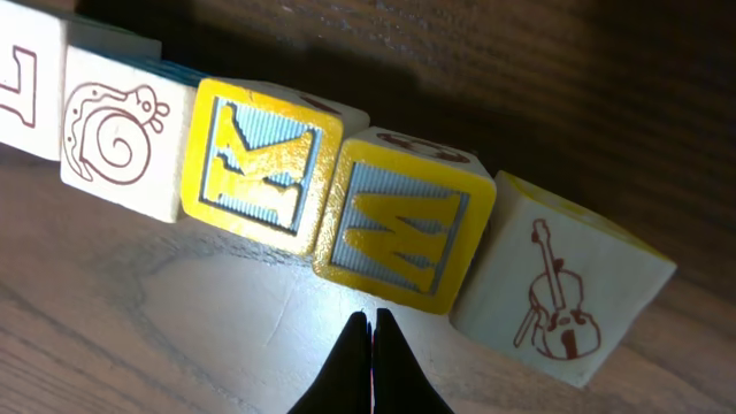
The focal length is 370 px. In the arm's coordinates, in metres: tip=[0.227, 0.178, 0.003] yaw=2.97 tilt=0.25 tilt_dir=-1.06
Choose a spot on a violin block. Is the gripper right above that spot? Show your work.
Violin block: at (565, 286)
Going straight down, the gripper lands at: (373, 309)
Offset right in the picture ≈ 0.040 m
Offset up in the picture ≈ 0.026 m
Picture right, in the arm's axes = (cos(yaw), sin(yaw)) = (cos(2.97), sin(2.97)) = (-0.985, 0.171)
Picture up, in the arm's axes = (-sin(yaw), cos(yaw)) = (-0.171, -0.985)
Move = offset right * picture right + offset up * picture up = 0.040 * (-0.985, 0.171) + 0.026 * (-0.171, -0.985) = (-0.044, -0.019) m
Goal = tip + move = (0.227, 0.178) + (-0.044, -0.019) = (0.183, 0.159) m
Distance to move = sqrt((-0.044)^2 + (-0.019)^2) = 0.048 m
Lined up (within 0.02 m)? 0.048 >= 0.02, so no
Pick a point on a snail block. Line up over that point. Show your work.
Snail block: at (115, 145)
Going straight down, the gripper lands at: (373, 309)
Offset right in the picture ≈ -0.050 m
Offset up in the picture ≈ 0.050 m
Picture right, in the arm's axes = (cos(yaw), sin(yaw)) = (cos(2.97), sin(2.97)) = (-0.985, 0.171)
Picture up, in the arm's axes = (-sin(yaw), cos(yaw)) = (-0.171, -0.985)
Move = offset right * picture right + offset up * picture up = -0.050 * (-0.985, 0.171) + 0.050 * (-0.171, -0.985) = (0.041, -0.058) m
Goal = tip + move = (0.227, 0.178) + (0.041, -0.058) = (0.268, 0.120) m
Distance to move = sqrt(0.041^2 + (-0.058)^2) = 0.071 m
Lined up to begin with (within 0.02 m)? 0.071 >= 0.02, so no
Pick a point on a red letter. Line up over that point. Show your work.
Red letter: at (23, 98)
Going straight down, the gripper lands at: (373, 309)
Offset right in the picture ≈ -0.073 m
Offset up in the picture ≈ 0.060 m
Picture right, in the arm's axes = (cos(yaw), sin(yaw)) = (cos(2.97), sin(2.97)) = (-0.985, 0.171)
Picture up, in the arm's axes = (-sin(yaw), cos(yaw)) = (-0.171, -0.985)
Move = offset right * picture right + offset up * picture up = -0.073 * (-0.985, 0.171) + 0.060 * (-0.171, -0.985) = (0.062, -0.072) m
Goal = tip + move = (0.227, 0.178) + (0.062, -0.072) = (0.289, 0.106) m
Distance to move = sqrt(0.062^2 + (-0.072)^2) = 0.095 m
Lined up to begin with (within 0.02 m)? 0.095 >= 0.02, so no
